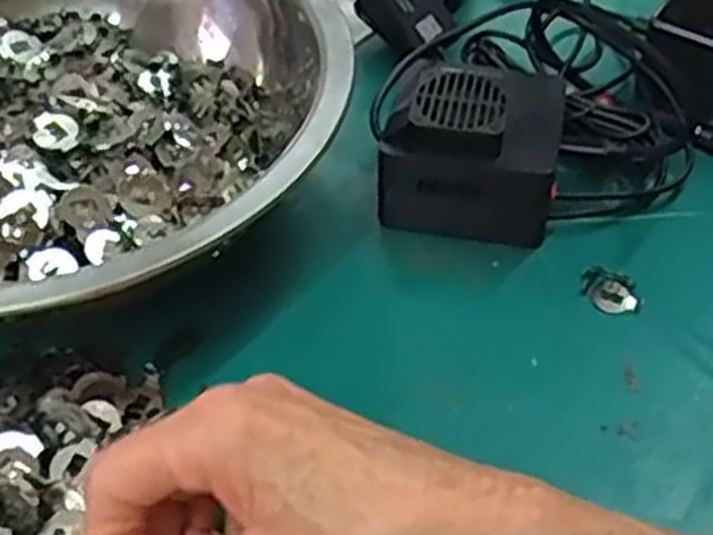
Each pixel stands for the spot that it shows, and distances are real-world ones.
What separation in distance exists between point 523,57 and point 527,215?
0.103 m

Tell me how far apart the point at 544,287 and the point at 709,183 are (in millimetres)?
108

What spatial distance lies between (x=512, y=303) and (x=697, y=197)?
0.115 metres

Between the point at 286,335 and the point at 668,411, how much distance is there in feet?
0.513

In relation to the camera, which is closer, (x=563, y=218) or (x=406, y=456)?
(x=406, y=456)

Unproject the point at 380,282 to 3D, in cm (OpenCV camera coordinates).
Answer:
(1.1, 0.7, 41.2)

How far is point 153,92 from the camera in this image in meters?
0.471

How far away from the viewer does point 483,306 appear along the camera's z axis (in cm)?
39.8

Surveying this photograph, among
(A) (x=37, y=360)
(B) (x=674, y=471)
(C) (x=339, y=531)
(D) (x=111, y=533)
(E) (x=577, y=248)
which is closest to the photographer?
(C) (x=339, y=531)

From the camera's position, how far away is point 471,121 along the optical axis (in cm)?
39.2

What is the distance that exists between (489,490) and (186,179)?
18.9 centimetres

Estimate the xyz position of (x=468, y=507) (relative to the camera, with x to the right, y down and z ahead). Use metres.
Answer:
(0.031, 0.065, 0.253)

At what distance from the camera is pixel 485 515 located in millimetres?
252

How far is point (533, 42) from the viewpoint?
0.468 m

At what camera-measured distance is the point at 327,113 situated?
378 mm

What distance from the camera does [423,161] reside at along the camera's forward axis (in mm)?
402

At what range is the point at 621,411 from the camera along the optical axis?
0.359 m

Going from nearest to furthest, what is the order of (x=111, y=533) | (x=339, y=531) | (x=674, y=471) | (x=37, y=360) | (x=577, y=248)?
1. (x=339, y=531)
2. (x=111, y=533)
3. (x=674, y=471)
4. (x=37, y=360)
5. (x=577, y=248)

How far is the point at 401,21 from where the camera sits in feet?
1.628

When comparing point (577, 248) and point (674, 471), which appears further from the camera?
point (577, 248)

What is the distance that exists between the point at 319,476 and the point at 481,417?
12.4 cm

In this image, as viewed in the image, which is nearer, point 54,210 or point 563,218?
point 54,210

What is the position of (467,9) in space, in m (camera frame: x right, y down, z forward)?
(0.070, -0.161, 0.588)
